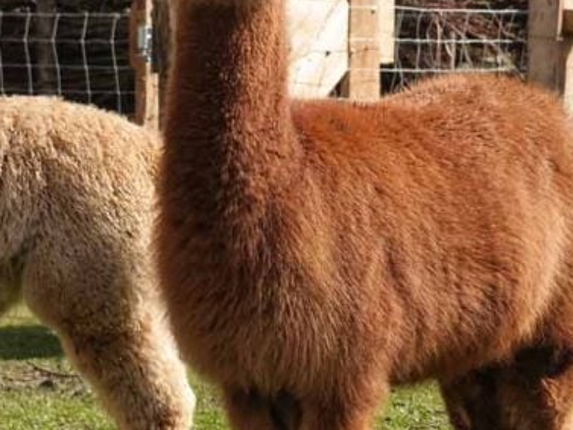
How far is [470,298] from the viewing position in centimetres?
488

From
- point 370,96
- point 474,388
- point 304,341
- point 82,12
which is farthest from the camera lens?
point 82,12

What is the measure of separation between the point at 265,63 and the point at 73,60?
1010 centimetres

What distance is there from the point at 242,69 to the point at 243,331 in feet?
2.27

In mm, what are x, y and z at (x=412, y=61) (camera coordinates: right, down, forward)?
(1022, -1243, 13992)

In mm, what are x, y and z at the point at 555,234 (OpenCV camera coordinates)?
(818, 60, 5276)

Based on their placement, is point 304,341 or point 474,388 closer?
point 304,341

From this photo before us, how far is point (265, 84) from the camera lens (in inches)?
182

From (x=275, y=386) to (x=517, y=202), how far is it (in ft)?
3.36

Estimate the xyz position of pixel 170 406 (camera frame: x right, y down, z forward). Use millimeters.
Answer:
(-421, 697, 6369)

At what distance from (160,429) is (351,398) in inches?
73.5

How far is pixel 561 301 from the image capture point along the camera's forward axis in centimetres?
528

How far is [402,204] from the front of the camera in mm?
4854

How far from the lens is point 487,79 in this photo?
5.71 meters

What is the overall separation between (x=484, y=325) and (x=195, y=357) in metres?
0.86

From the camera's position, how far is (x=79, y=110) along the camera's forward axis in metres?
6.87

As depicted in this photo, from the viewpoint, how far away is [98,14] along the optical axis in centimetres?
1333

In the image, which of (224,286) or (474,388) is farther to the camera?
(474,388)

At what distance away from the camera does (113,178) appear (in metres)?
6.54

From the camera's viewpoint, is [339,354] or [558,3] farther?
[558,3]

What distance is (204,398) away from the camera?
886 centimetres

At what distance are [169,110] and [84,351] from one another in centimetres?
191

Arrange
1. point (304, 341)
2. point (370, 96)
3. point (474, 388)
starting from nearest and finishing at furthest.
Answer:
point (304, 341) < point (474, 388) < point (370, 96)
